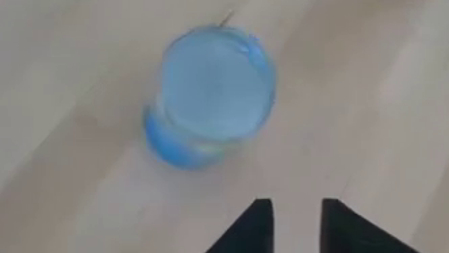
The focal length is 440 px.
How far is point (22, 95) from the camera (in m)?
0.303
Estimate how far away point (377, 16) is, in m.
0.416
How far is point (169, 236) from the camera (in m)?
0.315
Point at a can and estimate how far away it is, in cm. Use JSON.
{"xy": [208, 94], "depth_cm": 24.5}
